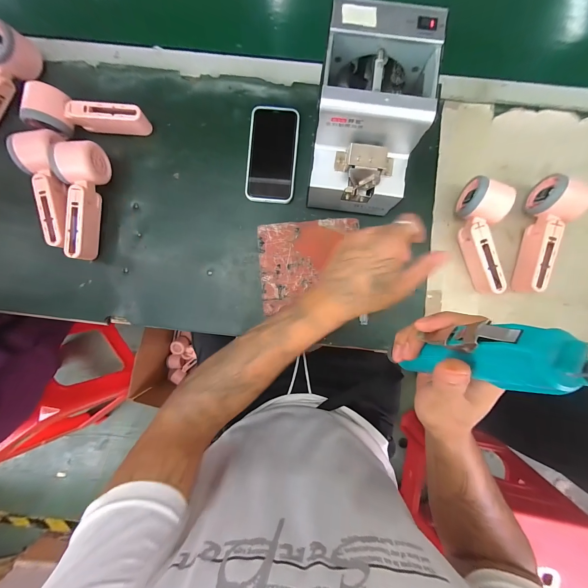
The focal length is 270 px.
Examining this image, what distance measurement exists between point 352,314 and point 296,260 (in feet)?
0.41

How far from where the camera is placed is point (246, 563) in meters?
0.21

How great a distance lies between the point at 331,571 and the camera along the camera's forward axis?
0.681 feet

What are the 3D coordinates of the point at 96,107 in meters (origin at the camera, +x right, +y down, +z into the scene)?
(-0.284, -0.268, 0.386)

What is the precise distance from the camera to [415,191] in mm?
428

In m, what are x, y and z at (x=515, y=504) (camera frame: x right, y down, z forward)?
(0.626, 0.596, 0.758)

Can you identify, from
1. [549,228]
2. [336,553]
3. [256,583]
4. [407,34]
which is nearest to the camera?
[256,583]

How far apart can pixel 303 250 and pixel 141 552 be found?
0.34m

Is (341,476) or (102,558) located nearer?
(102,558)

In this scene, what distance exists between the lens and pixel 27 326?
0.61 metres

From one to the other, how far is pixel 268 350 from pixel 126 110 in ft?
1.31

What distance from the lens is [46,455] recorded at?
1.16 meters

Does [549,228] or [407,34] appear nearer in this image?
[407,34]

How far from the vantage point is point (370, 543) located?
231 millimetres

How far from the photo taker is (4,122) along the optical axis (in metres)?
0.42

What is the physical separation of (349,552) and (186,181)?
49.4 centimetres

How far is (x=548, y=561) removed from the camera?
697 millimetres

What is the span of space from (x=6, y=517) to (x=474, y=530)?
1.66m

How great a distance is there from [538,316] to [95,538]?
0.59m

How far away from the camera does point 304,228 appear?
38.3 centimetres

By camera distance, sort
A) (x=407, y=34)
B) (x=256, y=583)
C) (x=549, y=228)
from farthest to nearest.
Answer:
(x=549, y=228) → (x=407, y=34) → (x=256, y=583)

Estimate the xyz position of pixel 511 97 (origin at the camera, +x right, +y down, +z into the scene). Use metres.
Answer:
(0.345, -0.312, 0.426)

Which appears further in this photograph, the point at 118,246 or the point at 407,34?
the point at 118,246
